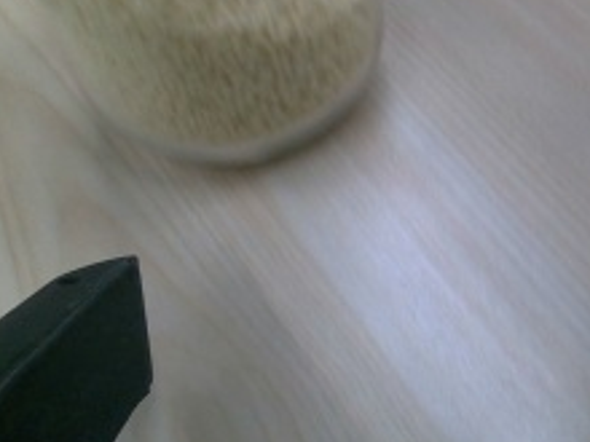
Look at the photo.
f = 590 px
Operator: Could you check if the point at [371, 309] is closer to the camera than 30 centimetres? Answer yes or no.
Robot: yes
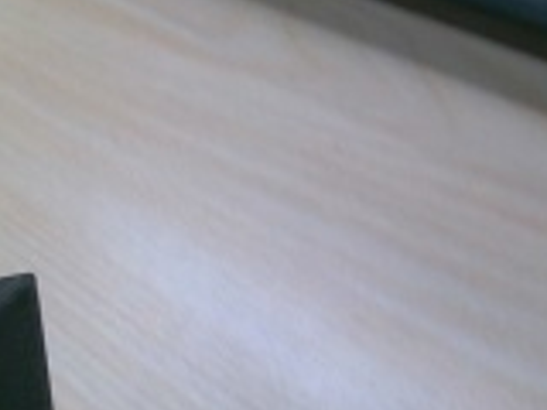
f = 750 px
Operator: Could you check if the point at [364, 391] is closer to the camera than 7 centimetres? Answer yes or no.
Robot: no
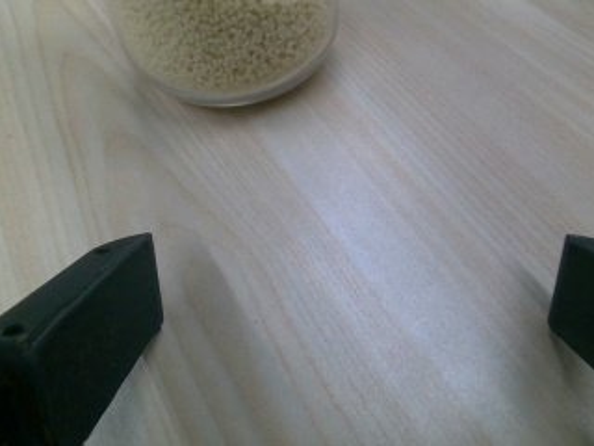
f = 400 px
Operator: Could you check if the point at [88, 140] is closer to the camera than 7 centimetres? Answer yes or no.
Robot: no
